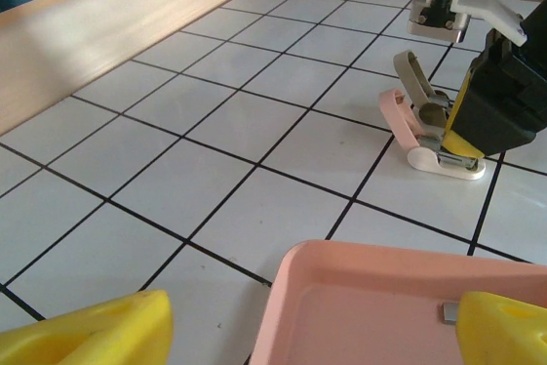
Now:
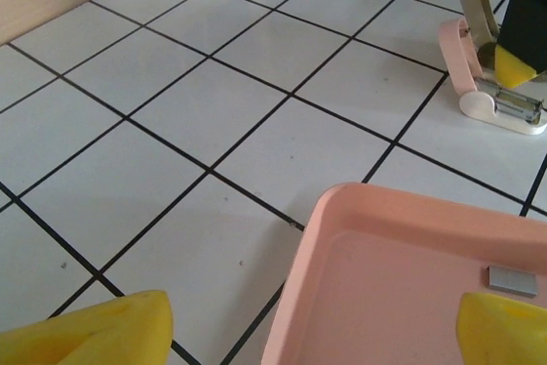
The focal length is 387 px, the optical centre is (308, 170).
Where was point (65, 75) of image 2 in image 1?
[49, 165]
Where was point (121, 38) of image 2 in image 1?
[100, 127]
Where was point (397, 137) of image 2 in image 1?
[354, 194]
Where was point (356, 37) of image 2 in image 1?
[313, 108]
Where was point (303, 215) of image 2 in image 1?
[273, 273]
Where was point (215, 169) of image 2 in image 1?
[192, 239]
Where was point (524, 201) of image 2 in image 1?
[470, 241]
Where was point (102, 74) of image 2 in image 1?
[84, 162]
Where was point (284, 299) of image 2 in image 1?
[256, 355]
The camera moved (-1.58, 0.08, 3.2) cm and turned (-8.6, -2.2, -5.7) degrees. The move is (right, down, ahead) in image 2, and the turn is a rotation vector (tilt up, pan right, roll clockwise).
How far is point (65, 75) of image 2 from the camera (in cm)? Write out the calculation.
Match in image 1: (49, 165)
Lens distortion: small
Without the rotation = (49, 165) rotated by (8.6, 2.2, 5.7) degrees = (70, 82)
Parallax in y = 82 - 75 = 7 px, too small to triangulate
Estimated depth ≈ 36.4 cm
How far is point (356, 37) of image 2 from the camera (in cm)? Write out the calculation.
Match in image 1: (313, 108)
Lens distortion: small
Without the rotation = (313, 108) rotated by (8.6, 2.2, 5.7) degrees = (338, 48)
Parallax in x = 338 - 356 = -18 px
Pixels from centre = 338 - 308 = 30 px
Depth = (focal length * move right - pixels from centre * move ahead) / parallax = (387 * (-1.58) - 30 * 3.2) / (-18) = (-611.46 - 96) / (-18) = -707.46 / (-18) = 39.3 cm
